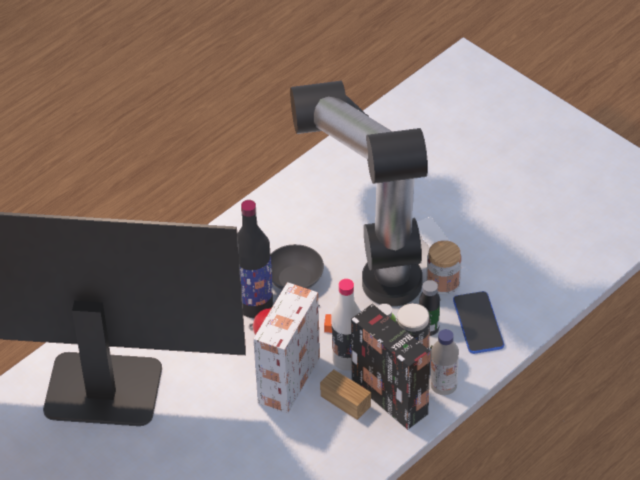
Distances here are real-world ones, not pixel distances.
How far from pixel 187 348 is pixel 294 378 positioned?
22.1 centimetres

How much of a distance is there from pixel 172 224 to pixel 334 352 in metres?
0.553

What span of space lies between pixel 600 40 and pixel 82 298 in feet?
7.411

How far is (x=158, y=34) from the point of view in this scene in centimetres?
572.1

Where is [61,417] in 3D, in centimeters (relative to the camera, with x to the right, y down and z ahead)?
(-51.0, 35.0, 404.9)

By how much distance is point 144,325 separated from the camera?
3.933 metres

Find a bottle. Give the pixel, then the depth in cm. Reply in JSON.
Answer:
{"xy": [254, 263], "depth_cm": 409.6}

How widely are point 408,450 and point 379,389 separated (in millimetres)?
133

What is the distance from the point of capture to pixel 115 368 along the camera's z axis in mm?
4129

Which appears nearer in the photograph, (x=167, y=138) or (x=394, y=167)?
(x=394, y=167)

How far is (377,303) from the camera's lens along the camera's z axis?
4.237 m

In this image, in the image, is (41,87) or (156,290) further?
(41,87)

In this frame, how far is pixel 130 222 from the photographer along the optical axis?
3.717 metres

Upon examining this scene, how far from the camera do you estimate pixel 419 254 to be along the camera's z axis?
4149mm

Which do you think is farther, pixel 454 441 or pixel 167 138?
pixel 167 138

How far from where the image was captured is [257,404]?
407.4cm

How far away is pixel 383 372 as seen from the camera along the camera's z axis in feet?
13.031

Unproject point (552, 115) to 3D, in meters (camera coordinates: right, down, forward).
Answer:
(0.521, -0.279, 4.601)
